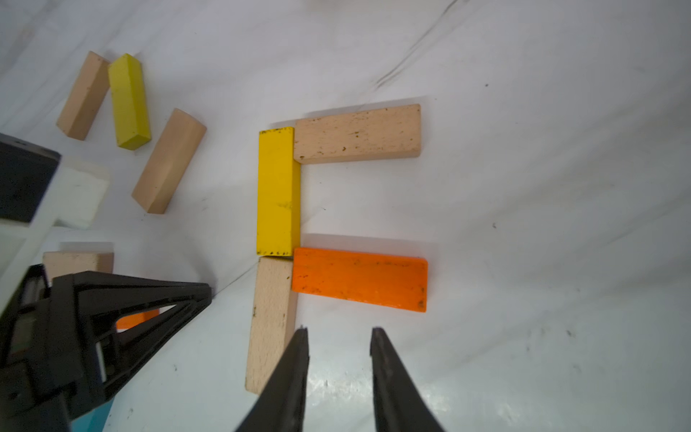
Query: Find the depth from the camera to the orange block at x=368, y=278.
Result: Estimated at 15 cm.
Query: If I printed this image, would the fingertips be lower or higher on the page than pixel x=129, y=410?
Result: In the image, the fingertips appear higher than pixel x=129, y=410.
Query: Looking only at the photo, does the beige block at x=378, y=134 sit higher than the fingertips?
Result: Yes.
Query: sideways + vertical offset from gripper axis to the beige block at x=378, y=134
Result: Correction is 3 cm to the right and 6 cm up.
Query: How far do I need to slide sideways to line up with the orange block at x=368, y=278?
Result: 2 cm to the right or so.
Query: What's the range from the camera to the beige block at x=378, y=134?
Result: That's 16 cm.
